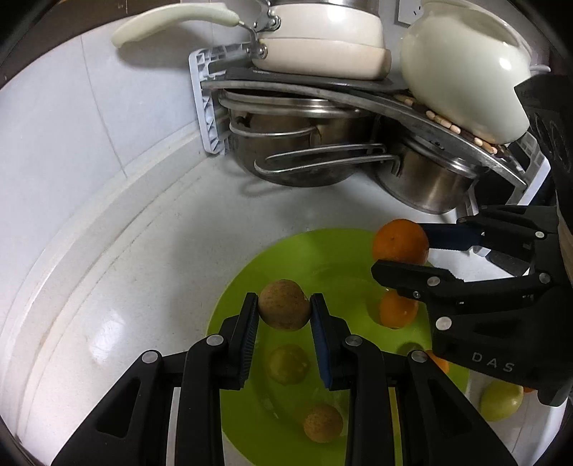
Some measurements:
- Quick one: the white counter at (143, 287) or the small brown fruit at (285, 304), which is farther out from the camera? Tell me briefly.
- Probably the white counter.
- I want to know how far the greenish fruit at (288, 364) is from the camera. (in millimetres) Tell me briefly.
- Approximately 126 mm.
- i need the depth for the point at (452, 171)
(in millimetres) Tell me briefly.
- Approximately 183 mm.
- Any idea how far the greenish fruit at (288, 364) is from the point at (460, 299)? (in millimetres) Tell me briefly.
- Estimated: 106 mm.
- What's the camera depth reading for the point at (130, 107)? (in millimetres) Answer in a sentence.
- I'd say 173 mm.
